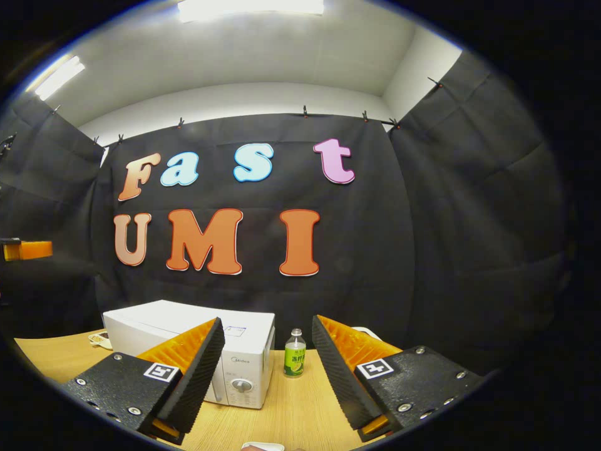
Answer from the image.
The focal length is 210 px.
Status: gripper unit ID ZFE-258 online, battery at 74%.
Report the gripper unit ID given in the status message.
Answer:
ZFE-258
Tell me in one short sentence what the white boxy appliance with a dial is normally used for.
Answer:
It is normally used for heating food.
how far is the microwave located at (x=248, y=355) from pixel (x=130, y=247) in real life
Measure in cm.
Answer:
88.8 cm
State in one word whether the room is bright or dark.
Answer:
Bright
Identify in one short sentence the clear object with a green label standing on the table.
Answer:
It is a bottle.
